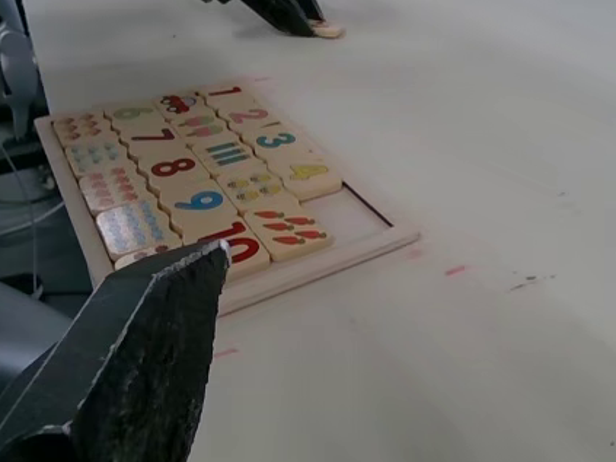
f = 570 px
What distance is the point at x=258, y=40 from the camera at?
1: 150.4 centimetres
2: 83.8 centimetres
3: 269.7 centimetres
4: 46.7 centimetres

4

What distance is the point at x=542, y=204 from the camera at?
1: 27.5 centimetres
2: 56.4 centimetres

1

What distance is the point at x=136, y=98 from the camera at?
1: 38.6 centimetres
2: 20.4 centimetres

1

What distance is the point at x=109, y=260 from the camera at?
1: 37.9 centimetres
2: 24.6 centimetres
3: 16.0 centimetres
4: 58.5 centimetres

2

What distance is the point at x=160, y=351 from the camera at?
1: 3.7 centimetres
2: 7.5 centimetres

2

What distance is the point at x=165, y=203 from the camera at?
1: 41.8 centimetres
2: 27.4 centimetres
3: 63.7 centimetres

2

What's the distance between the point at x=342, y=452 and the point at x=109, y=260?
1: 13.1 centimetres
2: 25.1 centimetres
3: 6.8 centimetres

1

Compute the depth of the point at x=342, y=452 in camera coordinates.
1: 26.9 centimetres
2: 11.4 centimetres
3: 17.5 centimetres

3

